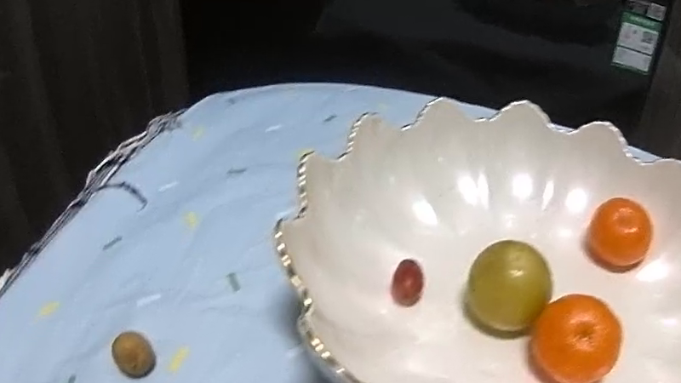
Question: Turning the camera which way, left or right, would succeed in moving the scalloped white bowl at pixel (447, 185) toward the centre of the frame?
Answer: right

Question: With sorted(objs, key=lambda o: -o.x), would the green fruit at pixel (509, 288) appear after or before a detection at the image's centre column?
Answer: before

